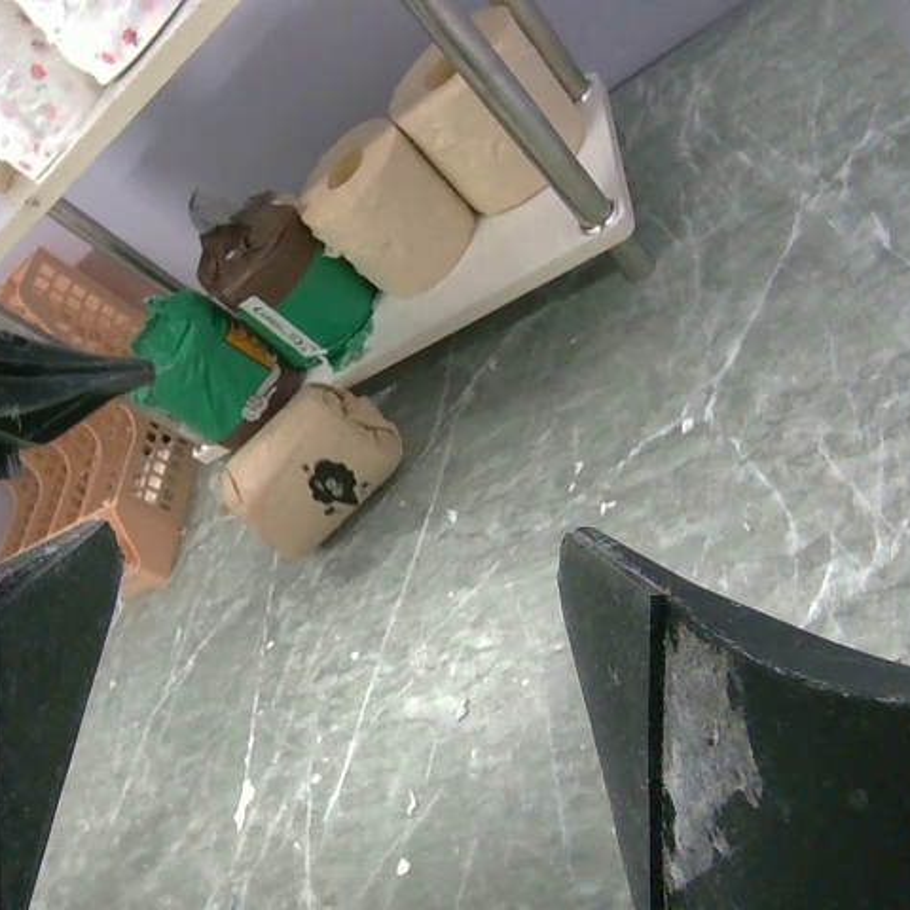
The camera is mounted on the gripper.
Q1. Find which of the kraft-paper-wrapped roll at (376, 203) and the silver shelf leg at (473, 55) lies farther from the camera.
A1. the kraft-paper-wrapped roll

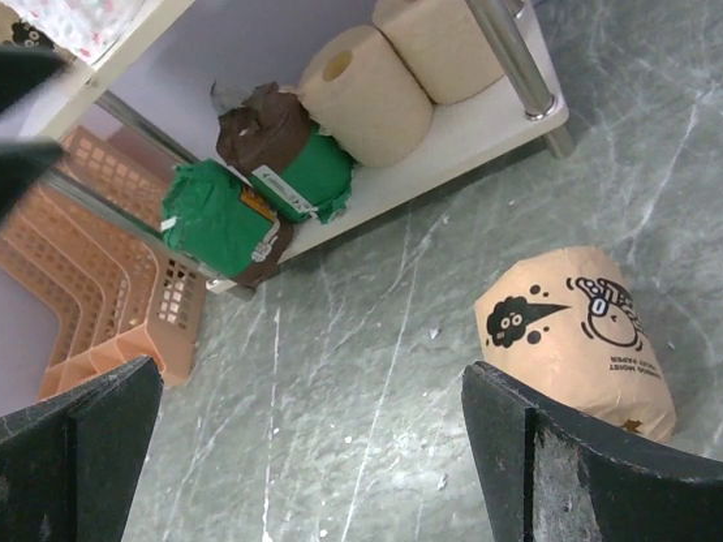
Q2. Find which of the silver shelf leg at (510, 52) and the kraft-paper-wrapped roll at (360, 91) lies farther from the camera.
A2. the kraft-paper-wrapped roll

